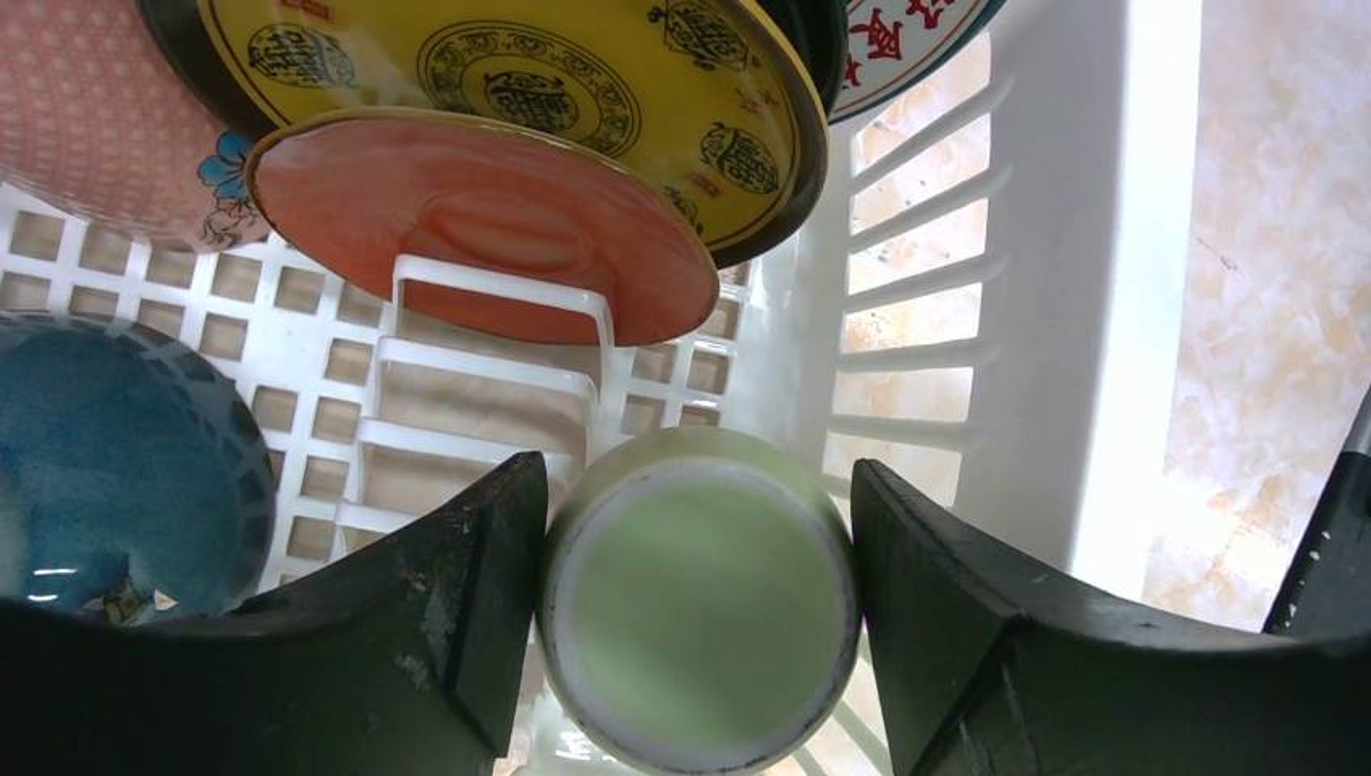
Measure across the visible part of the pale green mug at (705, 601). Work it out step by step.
Real span ≈ 5.7 cm
Opposite edges: (539, 601), (857, 601)
Apparent span = 857 - 539 = 318 px
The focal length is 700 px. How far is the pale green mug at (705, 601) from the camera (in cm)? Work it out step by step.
Distance from the camera = focal length × real span / apparent span = 700 × 5.7 / 318 = 12.5 cm
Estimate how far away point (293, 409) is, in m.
0.228
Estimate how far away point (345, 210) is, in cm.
17.0
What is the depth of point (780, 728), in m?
0.124
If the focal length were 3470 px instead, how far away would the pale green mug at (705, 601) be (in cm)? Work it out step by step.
Distance from the camera = focal length × real span / apparent span = 3470 × 5.7 / 318 = 62.2 cm
